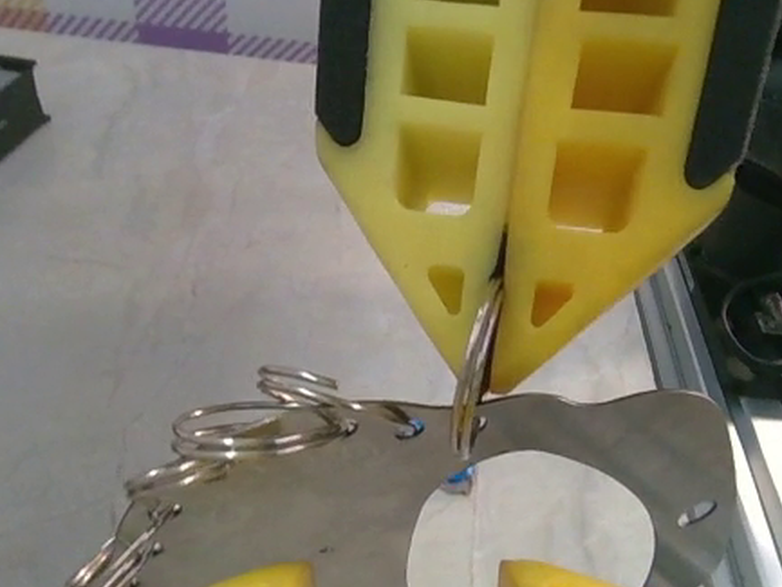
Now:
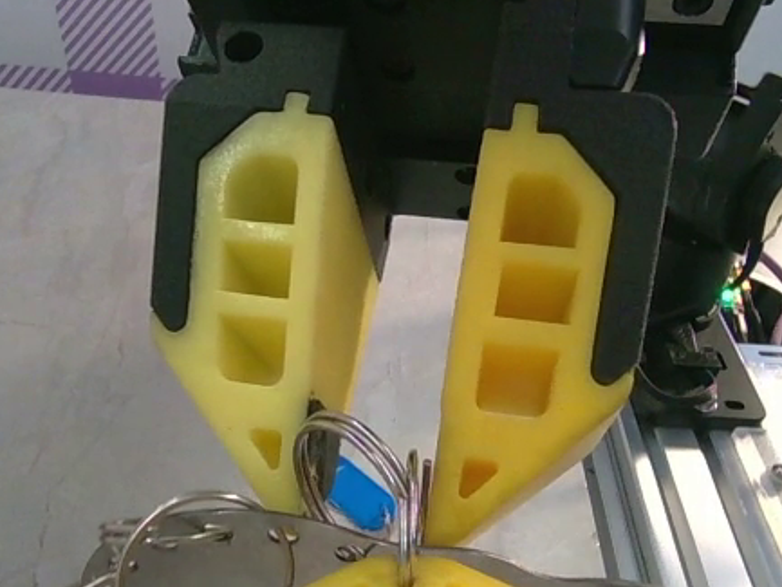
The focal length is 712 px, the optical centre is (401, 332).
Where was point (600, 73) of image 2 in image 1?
moved
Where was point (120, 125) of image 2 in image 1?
[189, 76]
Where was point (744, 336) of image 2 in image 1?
out of view
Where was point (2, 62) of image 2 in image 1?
[72, 13]
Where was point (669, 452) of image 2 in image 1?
[756, 422]
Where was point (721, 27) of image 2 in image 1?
moved
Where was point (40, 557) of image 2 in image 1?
[118, 488]
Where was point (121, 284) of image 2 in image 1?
[194, 229]
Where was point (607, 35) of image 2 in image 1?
moved
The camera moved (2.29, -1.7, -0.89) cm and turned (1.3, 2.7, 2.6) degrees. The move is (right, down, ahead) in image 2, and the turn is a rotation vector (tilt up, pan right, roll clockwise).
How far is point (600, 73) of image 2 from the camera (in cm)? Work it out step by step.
Same point in image 1: it moved, so can't triangulate
Depth ≈ 9.6 cm
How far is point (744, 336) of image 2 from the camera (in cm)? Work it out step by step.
Same point in image 1: out of view, so can't triangulate
Depth ≈ 44.7 cm
